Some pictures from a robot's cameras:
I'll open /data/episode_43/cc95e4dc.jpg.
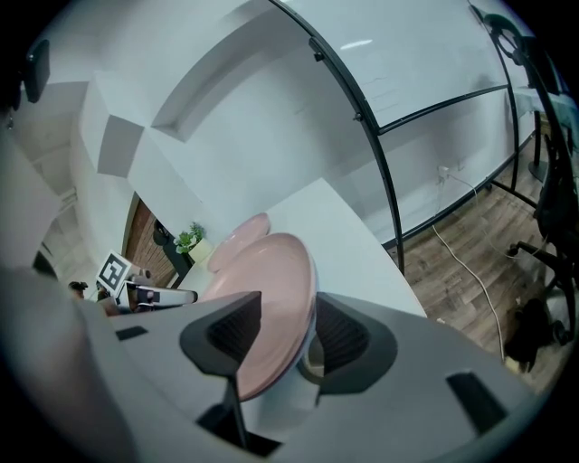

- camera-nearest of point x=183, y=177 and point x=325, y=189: point x=325, y=189
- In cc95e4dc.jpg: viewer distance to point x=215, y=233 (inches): 26.7
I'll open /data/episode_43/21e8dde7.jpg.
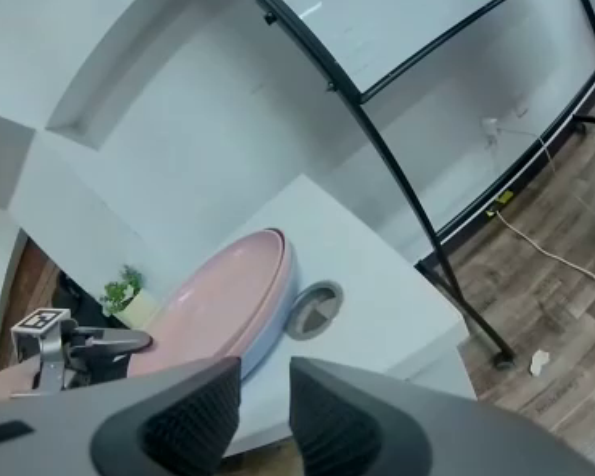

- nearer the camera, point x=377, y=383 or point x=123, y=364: point x=377, y=383
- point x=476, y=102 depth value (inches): 31.3
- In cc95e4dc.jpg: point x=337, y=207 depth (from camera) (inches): 11.0
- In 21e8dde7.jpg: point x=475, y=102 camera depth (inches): 31.3
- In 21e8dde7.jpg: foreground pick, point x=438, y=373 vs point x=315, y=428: point x=315, y=428
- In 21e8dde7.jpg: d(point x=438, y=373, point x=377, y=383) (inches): 5.9
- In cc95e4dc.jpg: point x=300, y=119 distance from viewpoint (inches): 21.1
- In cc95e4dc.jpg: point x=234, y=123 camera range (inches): 21.9
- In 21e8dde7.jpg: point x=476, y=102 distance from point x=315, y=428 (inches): 46.3
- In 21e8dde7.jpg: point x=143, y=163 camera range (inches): 30.3
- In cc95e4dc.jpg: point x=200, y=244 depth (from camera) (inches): 24.0
